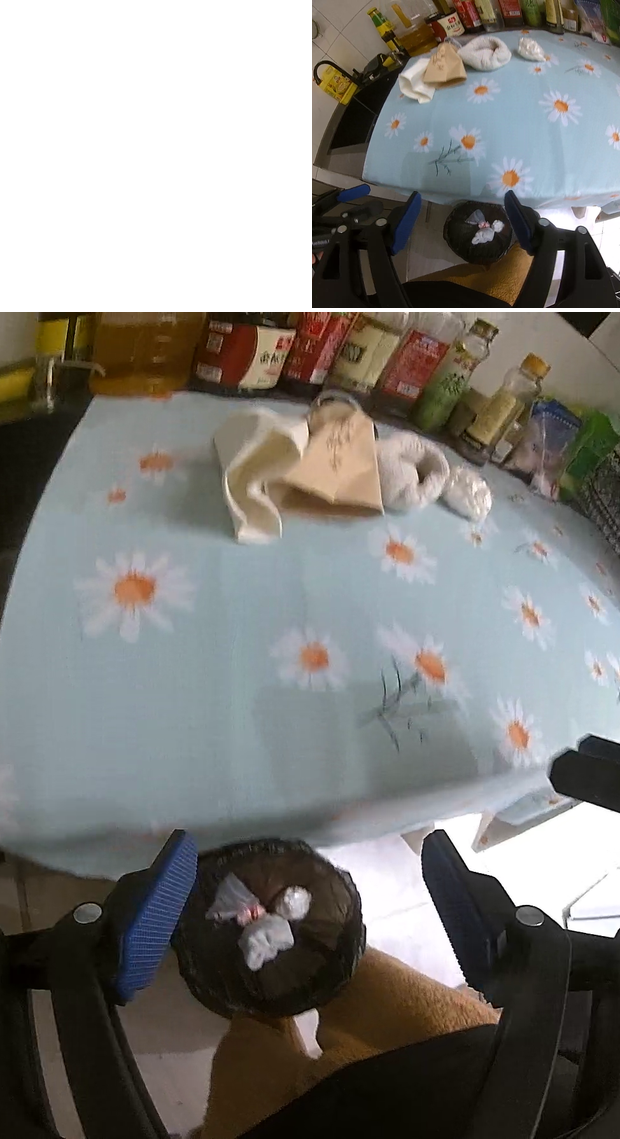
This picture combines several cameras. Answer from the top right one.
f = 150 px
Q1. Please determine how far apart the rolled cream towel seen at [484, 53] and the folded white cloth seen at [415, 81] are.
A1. roughly 13.3 cm

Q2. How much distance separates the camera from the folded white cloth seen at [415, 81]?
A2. roughly 22.5 cm

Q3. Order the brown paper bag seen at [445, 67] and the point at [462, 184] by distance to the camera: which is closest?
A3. the point at [462, 184]

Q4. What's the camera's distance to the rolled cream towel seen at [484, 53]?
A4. roughly 21.3 cm

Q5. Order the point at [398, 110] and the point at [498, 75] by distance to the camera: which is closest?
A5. the point at [498, 75]

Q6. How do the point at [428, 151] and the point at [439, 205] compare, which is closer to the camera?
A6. the point at [428, 151]

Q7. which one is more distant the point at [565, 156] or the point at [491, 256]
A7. the point at [491, 256]

